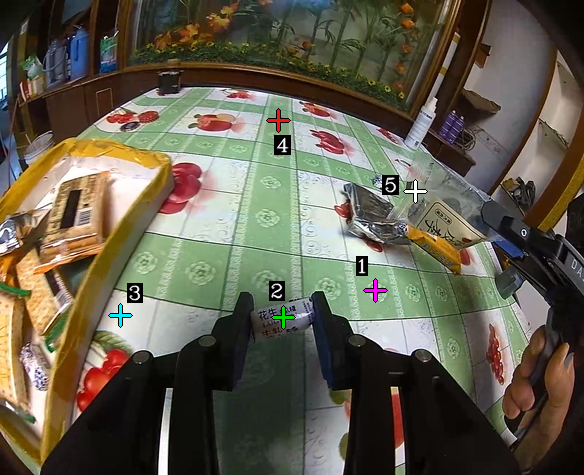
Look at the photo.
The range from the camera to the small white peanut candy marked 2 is 10.7 cm.
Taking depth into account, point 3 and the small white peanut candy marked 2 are 11.8 cm apart.
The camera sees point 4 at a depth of 39.1 cm.
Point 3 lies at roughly 12.5 cm from the camera.
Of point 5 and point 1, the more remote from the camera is point 1.
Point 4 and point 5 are 32.8 cm apart.
